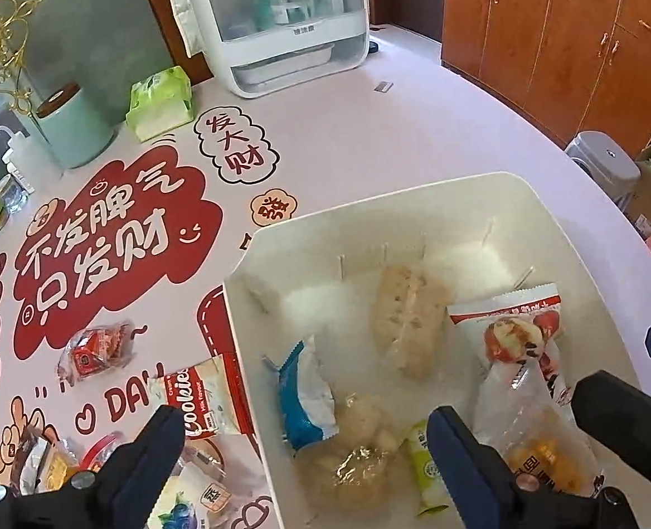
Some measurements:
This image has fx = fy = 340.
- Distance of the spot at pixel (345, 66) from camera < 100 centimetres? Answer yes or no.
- Yes.
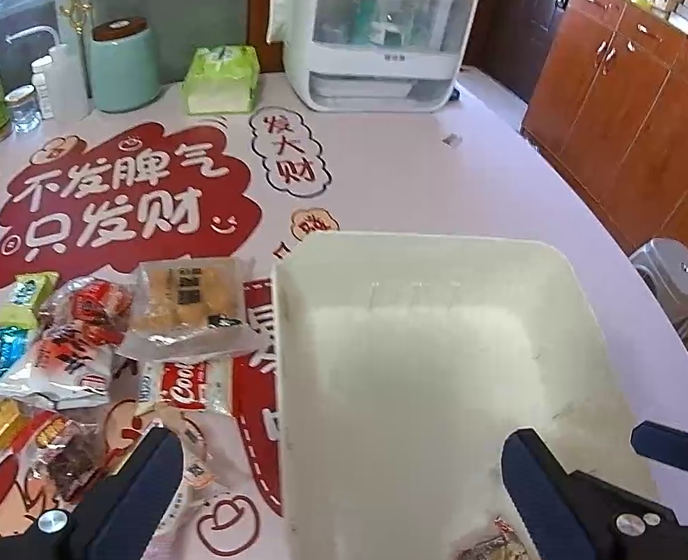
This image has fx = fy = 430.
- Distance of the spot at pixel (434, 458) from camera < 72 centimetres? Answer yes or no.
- Yes.
